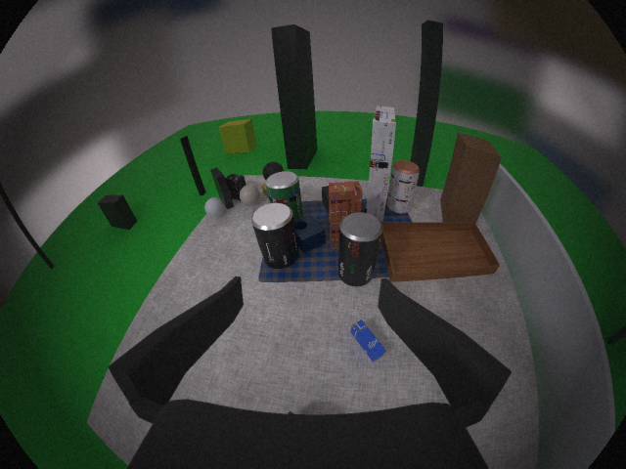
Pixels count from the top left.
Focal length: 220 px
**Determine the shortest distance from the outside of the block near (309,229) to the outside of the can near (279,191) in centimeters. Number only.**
2.7

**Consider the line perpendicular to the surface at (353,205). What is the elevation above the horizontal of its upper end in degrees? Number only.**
0

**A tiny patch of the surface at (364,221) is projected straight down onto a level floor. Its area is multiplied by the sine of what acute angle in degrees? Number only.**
90

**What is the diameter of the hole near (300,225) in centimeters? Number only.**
2.7

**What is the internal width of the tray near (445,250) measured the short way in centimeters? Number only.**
13.4

